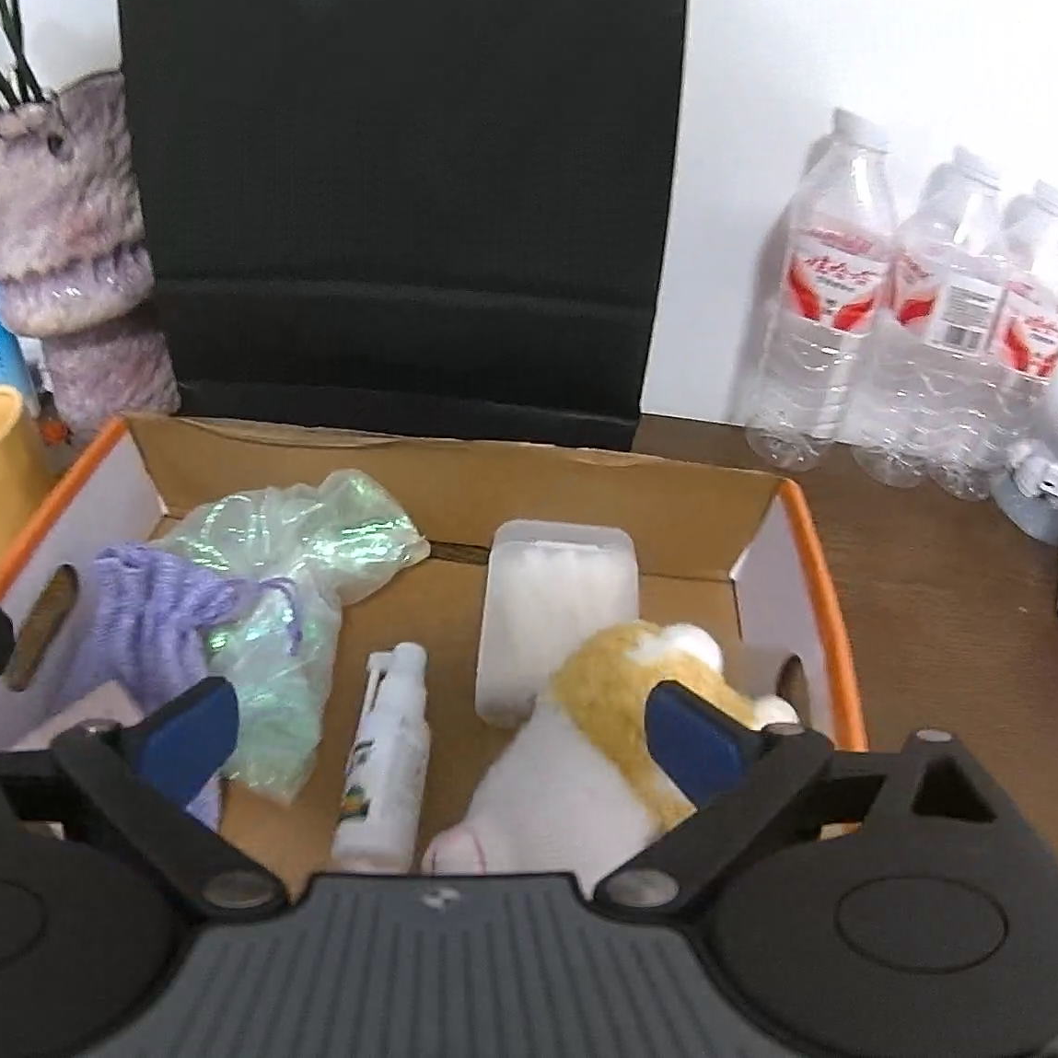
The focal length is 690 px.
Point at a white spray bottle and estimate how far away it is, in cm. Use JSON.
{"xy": [384, 767], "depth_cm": 23.2}
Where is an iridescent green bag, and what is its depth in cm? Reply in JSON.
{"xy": [296, 560], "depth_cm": 27.7}
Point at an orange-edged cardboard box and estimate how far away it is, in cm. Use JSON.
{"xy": [825, 587], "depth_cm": 23.0}
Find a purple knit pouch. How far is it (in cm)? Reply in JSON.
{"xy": [149, 625], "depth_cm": 25.1}
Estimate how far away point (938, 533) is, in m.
0.35
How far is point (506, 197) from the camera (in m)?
0.26
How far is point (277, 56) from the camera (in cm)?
23.4
